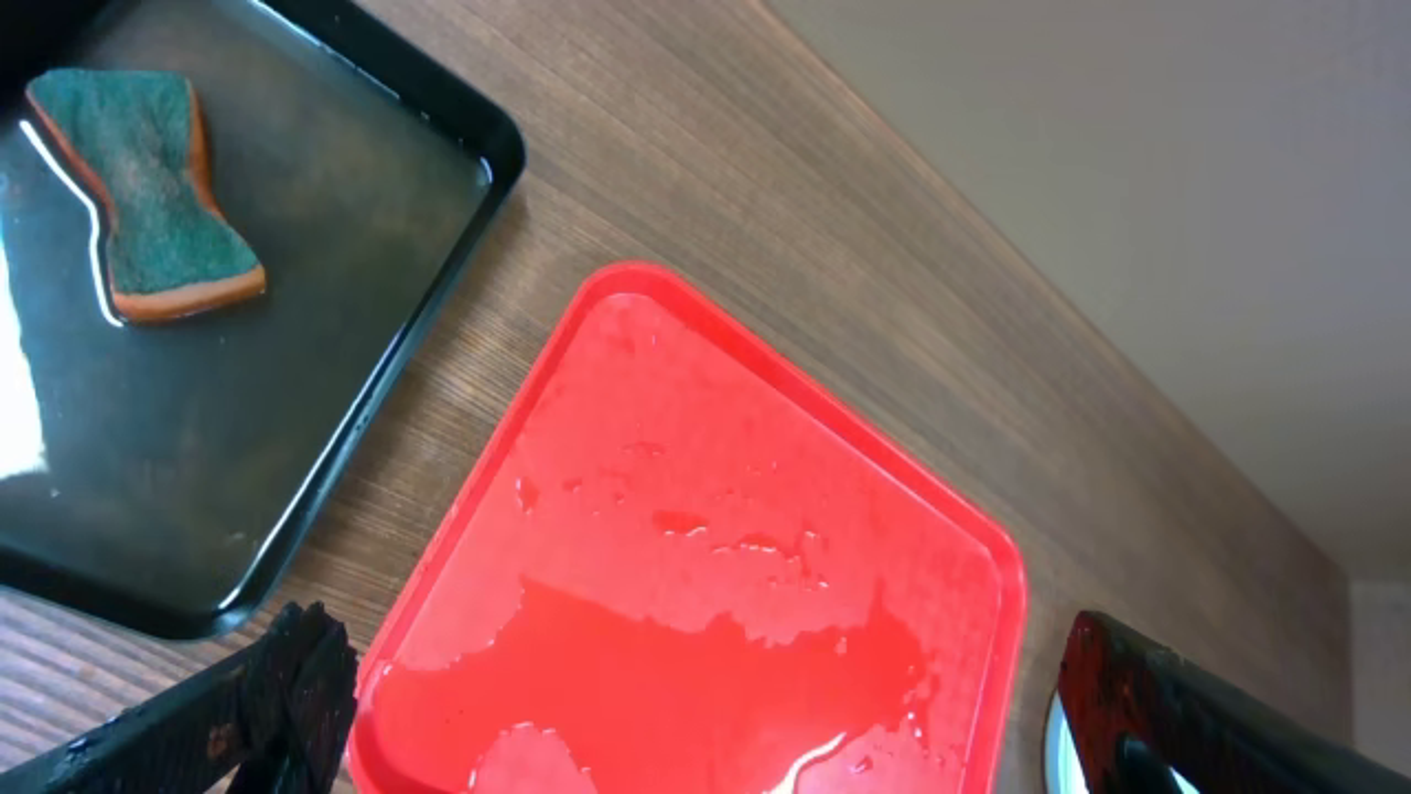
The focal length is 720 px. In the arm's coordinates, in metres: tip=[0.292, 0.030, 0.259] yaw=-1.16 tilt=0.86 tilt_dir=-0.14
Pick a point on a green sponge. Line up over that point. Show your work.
Green sponge: at (151, 197)
Where the gripper would land: (388, 594)
Error right in the image ≈ -0.107 m
Error up in the image ≈ 0.150 m
Image right, in the arm's axes = (cos(yaw), sin(yaw)) = (cos(-1.16), sin(-1.16)) = (0.399, -0.917)
Image up, in the arm's axes = (-sin(yaw), cos(yaw)) = (0.917, 0.399)
Move = error right · image right + error up · image up = -0.107 · (0.399, -0.917) + 0.150 · (0.917, 0.399) = (0.095, 0.158) m
Goal = tip + move = (0.292, 0.030) + (0.095, 0.158) = (0.387, 0.188) m
Length of the move = √(0.095² + 0.158²) = 0.184 m
Lined up already (within 0.02 m)? 0.184 ≥ 0.02, so no
